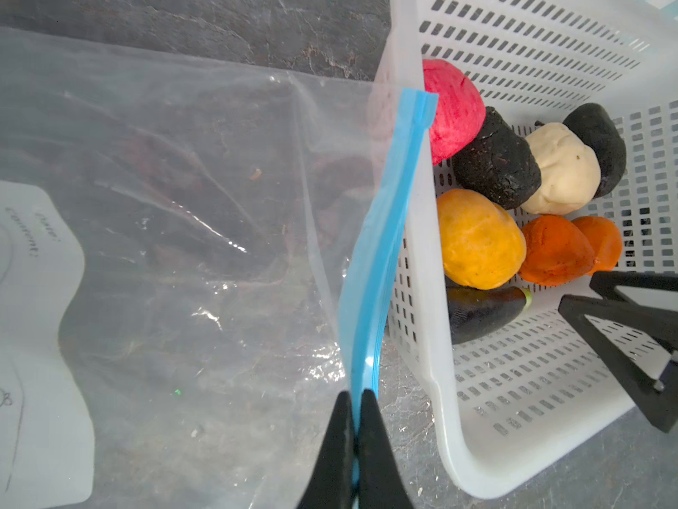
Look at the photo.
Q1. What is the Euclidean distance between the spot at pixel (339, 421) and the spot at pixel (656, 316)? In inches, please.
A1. It's about 7.6 inches.

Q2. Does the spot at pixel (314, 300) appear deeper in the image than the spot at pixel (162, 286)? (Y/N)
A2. Y

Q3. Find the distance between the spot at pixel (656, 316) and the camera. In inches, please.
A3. 6.0 inches from the camera.

